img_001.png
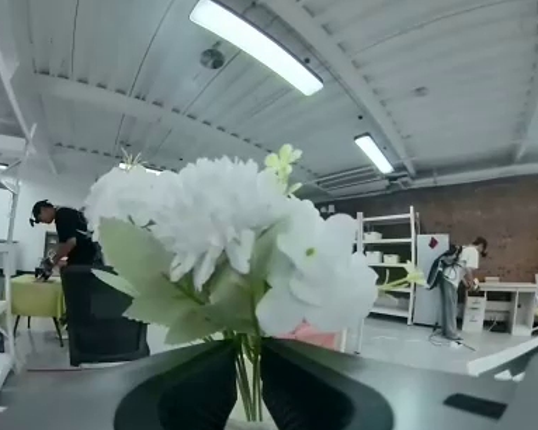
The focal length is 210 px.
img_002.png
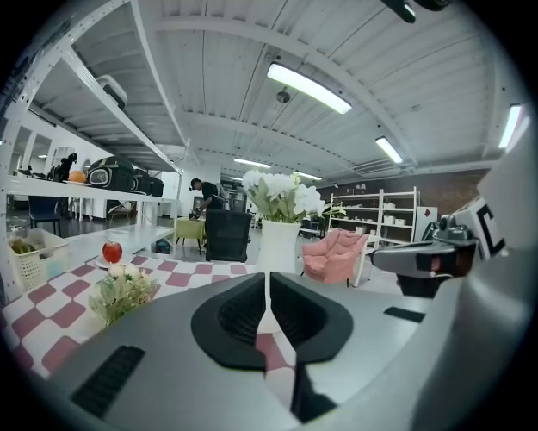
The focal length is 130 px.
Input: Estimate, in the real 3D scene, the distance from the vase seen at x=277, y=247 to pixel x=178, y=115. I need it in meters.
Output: 3.07 m
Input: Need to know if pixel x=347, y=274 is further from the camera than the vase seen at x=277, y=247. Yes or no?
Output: yes
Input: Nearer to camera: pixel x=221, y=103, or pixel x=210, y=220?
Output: pixel x=210, y=220
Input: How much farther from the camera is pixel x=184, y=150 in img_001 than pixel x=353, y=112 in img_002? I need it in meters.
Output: 1.88 m
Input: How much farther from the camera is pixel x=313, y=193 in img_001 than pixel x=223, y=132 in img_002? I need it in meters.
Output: 2.10 m
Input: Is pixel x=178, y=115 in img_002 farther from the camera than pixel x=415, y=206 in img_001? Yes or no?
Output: no
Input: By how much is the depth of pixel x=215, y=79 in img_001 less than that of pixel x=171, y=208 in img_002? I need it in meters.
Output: 2.20 m
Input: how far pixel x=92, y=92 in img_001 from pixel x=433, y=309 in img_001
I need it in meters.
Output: 5.65 m
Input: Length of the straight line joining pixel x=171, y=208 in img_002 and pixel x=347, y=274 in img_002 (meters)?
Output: 5.53 m
